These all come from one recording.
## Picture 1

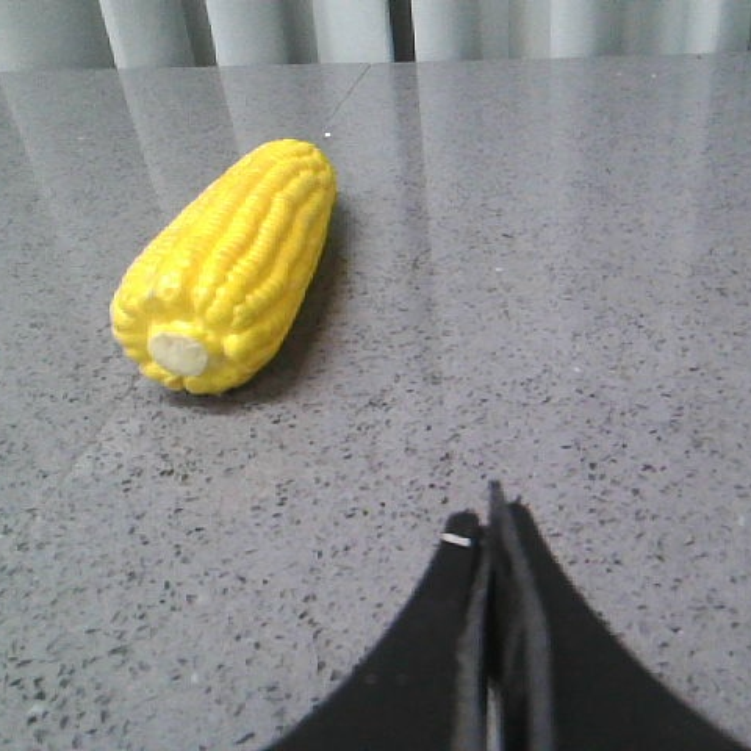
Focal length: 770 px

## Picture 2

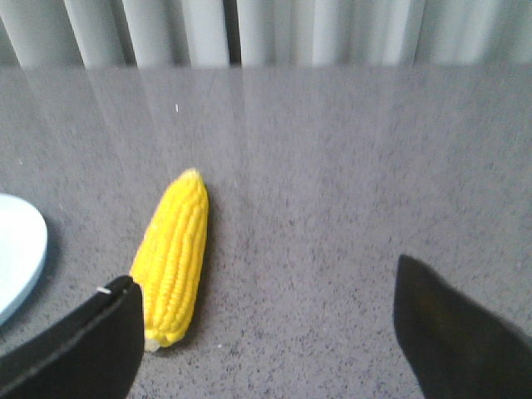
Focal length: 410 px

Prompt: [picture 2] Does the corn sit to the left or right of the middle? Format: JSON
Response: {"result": "left"}

